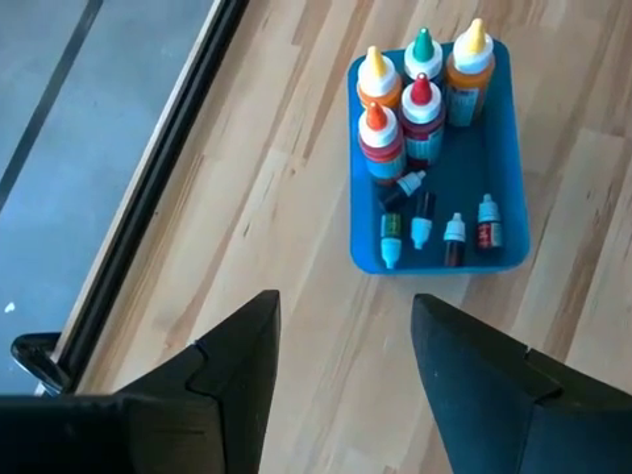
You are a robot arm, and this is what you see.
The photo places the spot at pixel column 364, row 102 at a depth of 0.330 m.
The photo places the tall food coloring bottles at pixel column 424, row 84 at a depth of 0.288 m.
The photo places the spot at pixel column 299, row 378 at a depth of 0.378 m.
